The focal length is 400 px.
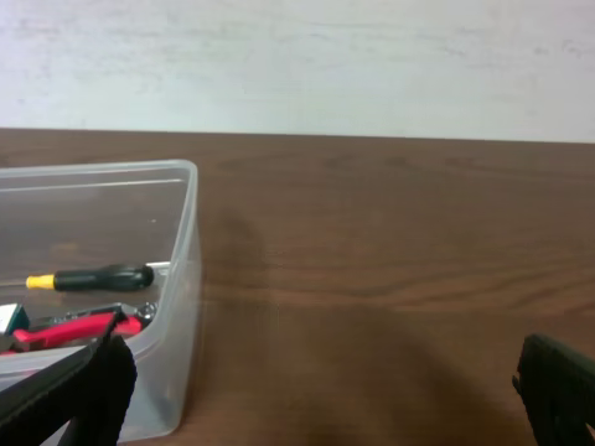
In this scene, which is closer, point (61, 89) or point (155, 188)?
point (155, 188)

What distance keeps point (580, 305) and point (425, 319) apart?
135 millimetres

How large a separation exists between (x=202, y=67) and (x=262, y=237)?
298mm

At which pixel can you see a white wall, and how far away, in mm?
(326,62), 550 mm

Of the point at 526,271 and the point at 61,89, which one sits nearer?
the point at 526,271

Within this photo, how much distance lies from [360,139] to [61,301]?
0.431 m

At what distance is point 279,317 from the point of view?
32.0 centimetres

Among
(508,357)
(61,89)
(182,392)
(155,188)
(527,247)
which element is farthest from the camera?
(61,89)

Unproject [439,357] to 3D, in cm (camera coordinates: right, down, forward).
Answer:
(10.3, 9.7, 28.5)

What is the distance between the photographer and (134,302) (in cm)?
33.7

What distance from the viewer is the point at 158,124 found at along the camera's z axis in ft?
2.052

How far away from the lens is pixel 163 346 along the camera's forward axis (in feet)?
0.660

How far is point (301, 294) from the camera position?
0.341 metres

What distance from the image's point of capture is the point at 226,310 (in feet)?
1.082

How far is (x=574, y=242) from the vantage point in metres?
0.387

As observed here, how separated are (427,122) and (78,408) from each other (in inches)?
23.18

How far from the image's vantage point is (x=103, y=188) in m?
0.324

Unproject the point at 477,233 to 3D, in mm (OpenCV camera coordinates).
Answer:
(186, 11, 403)
